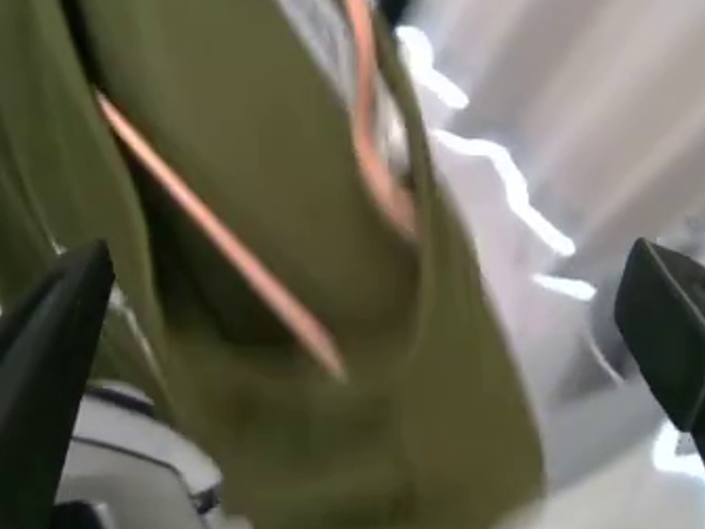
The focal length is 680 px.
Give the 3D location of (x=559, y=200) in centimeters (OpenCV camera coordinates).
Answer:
(45.1, -14.1, 150.3)

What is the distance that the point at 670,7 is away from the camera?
1169 mm

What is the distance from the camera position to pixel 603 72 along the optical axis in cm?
132.1

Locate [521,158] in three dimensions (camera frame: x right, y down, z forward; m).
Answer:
(0.386, -0.243, 1.570)

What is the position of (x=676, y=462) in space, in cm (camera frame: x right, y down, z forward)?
(64.4, 39.4, 136.1)

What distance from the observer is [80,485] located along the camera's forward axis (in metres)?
0.791

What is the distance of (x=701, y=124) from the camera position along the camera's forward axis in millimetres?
1169

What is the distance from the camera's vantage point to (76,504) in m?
0.774

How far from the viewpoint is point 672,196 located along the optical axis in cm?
123.8

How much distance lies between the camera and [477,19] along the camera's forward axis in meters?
1.533

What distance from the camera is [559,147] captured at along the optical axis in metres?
1.468

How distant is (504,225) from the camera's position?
1533 mm
